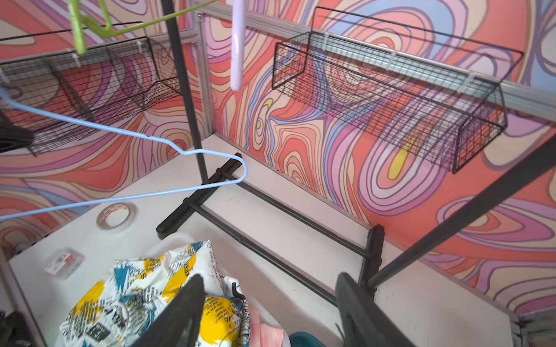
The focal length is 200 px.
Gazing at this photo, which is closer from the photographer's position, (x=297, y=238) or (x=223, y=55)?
(x=297, y=238)

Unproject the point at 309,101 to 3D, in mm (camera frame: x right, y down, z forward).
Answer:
(93, -205, 609)

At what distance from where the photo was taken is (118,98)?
577mm

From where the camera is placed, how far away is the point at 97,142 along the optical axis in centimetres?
58.3

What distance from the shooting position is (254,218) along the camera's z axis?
2.106 feet

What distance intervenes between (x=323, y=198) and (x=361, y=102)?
0.34m

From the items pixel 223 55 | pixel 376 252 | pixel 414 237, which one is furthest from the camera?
pixel 223 55

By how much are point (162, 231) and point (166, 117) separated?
416mm

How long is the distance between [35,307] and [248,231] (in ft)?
1.66

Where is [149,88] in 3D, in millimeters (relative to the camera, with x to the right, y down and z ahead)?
(-426, -262, 633)

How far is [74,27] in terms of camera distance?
0.19m

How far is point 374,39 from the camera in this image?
44.9 cm

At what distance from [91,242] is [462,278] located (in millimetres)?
1069

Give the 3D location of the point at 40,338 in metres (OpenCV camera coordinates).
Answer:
(-0.495, 0.321, 0.390)

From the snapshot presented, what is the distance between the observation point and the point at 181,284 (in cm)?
36.7

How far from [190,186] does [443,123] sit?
73.5 cm

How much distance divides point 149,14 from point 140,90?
0.20 meters

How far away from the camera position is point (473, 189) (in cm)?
48.5

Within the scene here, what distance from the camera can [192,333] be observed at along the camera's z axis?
79 mm

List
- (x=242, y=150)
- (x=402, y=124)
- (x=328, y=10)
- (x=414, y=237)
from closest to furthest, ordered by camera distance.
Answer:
1. (x=328, y=10)
2. (x=402, y=124)
3. (x=414, y=237)
4. (x=242, y=150)

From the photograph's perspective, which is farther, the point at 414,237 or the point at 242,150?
the point at 242,150

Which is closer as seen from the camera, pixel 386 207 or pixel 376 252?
pixel 376 252

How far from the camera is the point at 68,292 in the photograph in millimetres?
447
